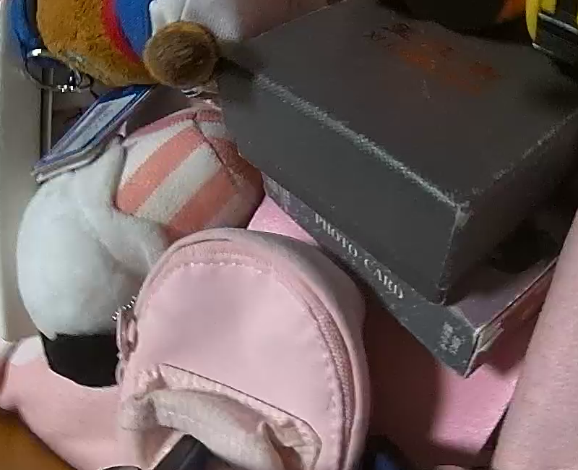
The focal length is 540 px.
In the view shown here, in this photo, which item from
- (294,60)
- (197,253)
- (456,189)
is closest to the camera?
(456,189)

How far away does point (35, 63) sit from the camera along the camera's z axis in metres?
0.206

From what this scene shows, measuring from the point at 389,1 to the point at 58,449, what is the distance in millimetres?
236

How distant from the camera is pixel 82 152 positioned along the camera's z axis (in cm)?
17.6

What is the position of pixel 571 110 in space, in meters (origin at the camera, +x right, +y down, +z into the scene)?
(0.063, -0.030, 0.108)

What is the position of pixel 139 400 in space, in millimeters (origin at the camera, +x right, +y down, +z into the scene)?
(-44, 47, 146)

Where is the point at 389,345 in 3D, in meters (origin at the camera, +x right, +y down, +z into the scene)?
(0.029, 0.032, 0.153)

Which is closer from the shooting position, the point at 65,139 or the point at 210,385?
the point at 210,385

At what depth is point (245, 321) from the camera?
0.137 meters

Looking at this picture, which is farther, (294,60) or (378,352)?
(378,352)

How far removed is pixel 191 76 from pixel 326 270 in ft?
0.196

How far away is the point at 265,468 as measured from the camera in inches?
4.80

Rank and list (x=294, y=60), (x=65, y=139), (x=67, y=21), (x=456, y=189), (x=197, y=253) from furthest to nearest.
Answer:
(x=65, y=139), (x=67, y=21), (x=197, y=253), (x=294, y=60), (x=456, y=189)

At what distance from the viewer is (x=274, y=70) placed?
122mm

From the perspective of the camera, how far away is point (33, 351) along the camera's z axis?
236mm

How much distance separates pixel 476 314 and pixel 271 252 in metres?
0.052

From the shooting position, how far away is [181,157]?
0.173m

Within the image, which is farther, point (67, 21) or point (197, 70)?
point (67, 21)

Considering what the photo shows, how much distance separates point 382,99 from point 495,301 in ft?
0.168

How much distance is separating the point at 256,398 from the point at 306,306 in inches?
1.11

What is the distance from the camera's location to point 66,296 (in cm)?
17.5

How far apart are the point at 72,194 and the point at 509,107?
0.138 m

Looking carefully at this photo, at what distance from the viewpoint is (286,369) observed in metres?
0.130
